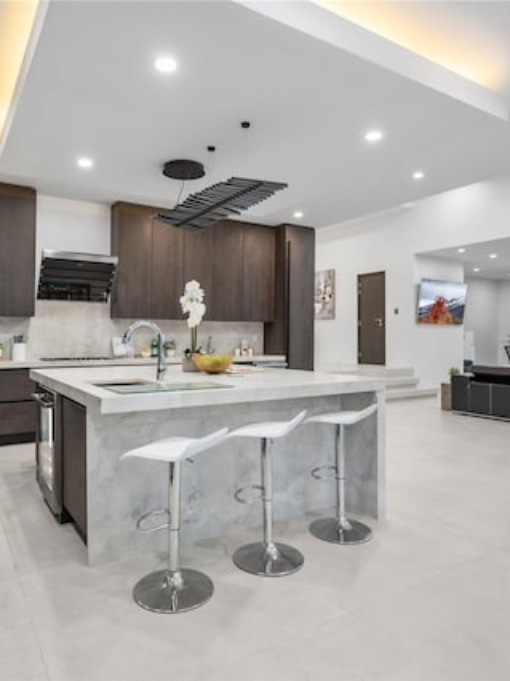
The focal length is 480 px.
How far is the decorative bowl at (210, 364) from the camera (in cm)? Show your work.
Edges: (192, 360), (233, 360)
Actual size ≈ 29.5 cm
Size in pixels = 233 - 192 = 41 px
Depth = focal length × actual size / size in pixels = 480 × 29.5 / 41 = 345.4 cm
